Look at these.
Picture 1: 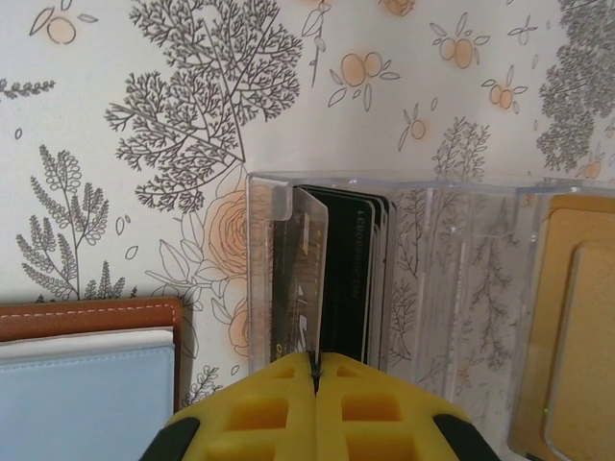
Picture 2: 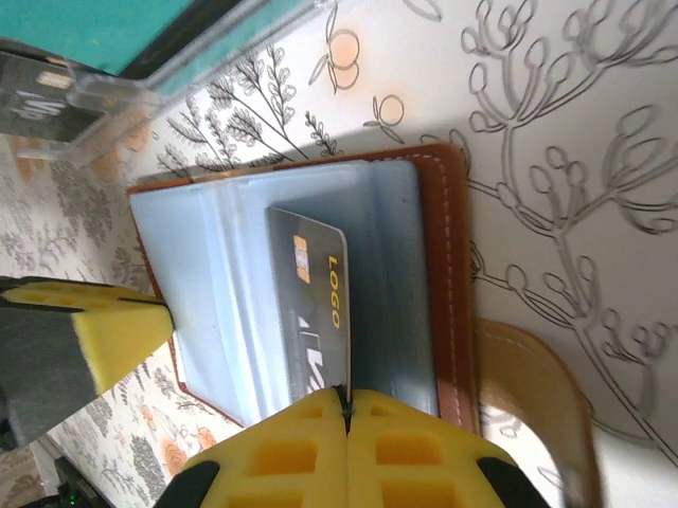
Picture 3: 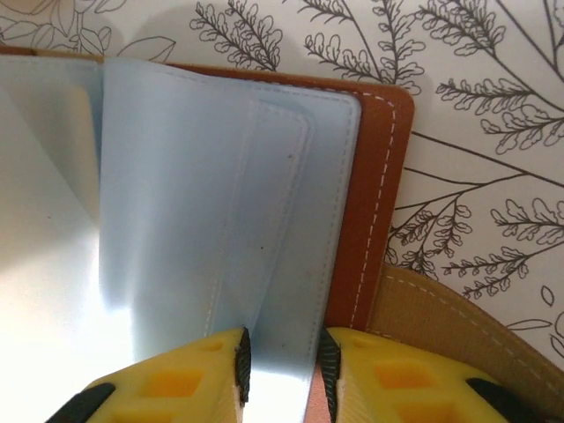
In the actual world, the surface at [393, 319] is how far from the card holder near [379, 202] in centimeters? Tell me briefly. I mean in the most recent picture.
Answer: About 3.0cm.
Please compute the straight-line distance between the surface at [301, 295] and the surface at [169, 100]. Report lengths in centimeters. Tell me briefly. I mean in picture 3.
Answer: Around 5.8cm, point to point.
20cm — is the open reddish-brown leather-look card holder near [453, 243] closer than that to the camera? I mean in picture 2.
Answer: Yes.
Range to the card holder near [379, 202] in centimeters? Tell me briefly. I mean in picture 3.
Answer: 7.9cm from the camera.
